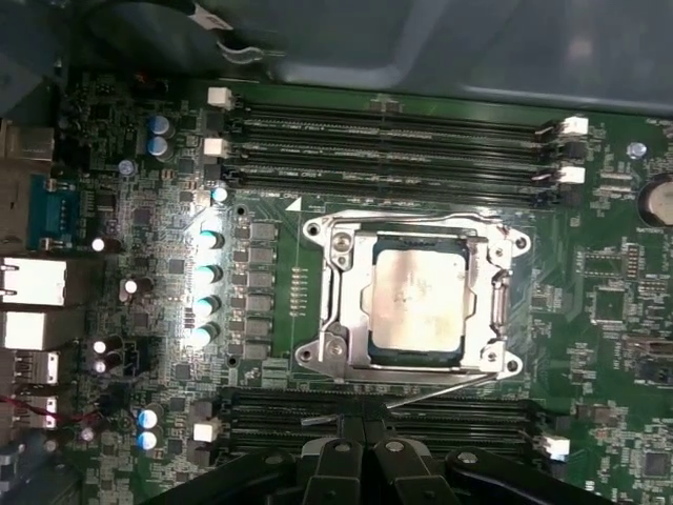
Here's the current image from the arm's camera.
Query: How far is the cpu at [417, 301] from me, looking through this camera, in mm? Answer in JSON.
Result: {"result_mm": 182}
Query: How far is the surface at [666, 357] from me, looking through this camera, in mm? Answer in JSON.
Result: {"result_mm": 182}
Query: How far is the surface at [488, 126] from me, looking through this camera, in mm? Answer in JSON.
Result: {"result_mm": 188}
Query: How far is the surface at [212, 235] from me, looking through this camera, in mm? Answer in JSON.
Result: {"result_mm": 176}
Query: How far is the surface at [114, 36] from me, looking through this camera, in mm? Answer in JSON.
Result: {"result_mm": 148}
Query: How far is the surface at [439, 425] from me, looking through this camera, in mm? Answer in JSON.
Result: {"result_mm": 189}
